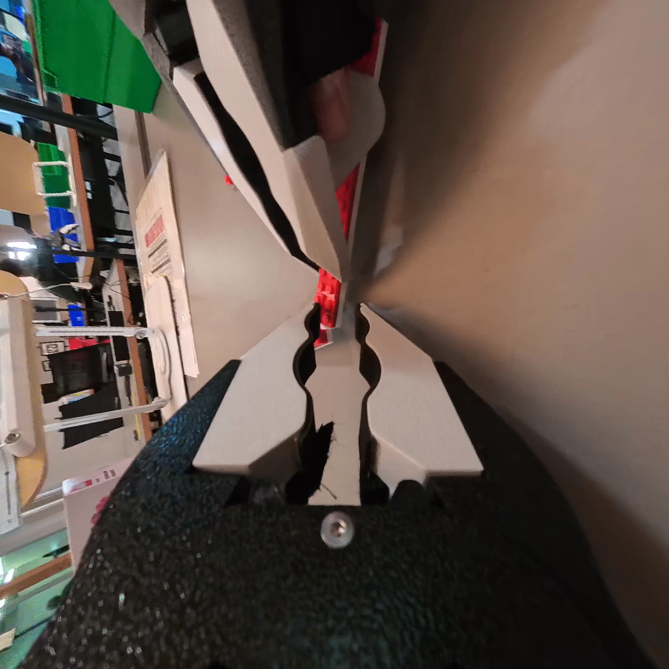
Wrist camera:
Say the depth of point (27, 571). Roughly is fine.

~4.73 metres

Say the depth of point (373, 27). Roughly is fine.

~0.08 metres

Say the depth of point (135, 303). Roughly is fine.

~1.46 metres

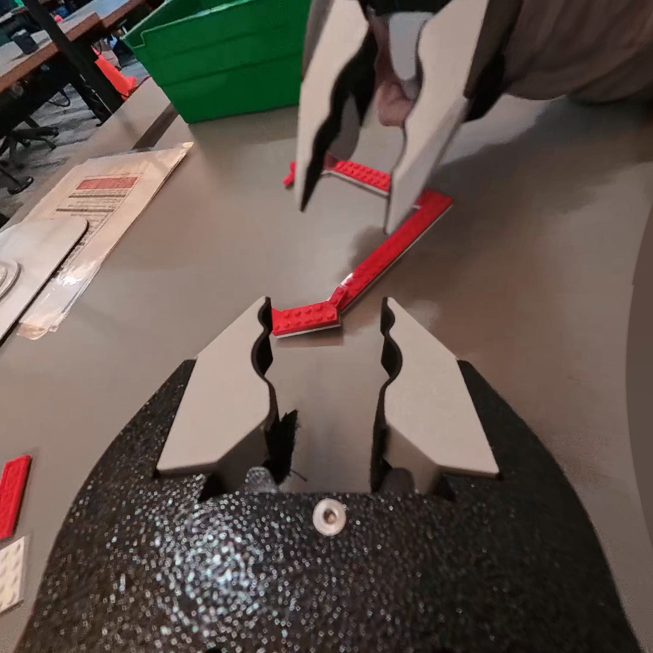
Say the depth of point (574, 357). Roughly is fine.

~0.15 metres

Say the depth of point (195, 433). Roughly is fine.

~0.07 metres

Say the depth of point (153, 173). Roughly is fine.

~0.36 metres

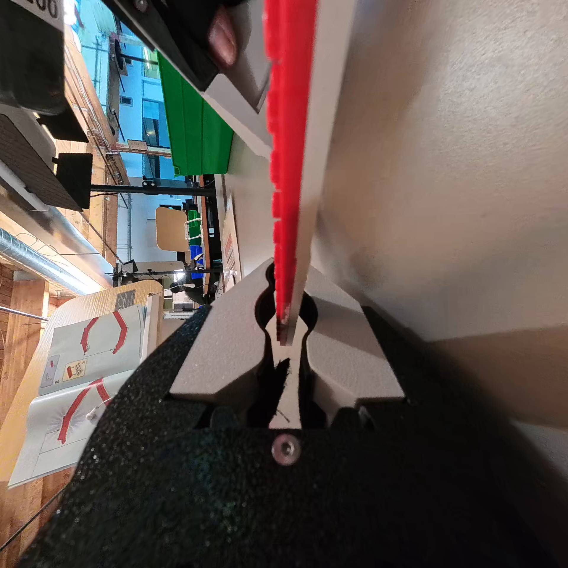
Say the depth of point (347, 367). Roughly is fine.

~0.07 metres

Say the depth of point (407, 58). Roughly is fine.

~0.09 metres

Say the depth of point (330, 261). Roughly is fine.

~0.14 metres

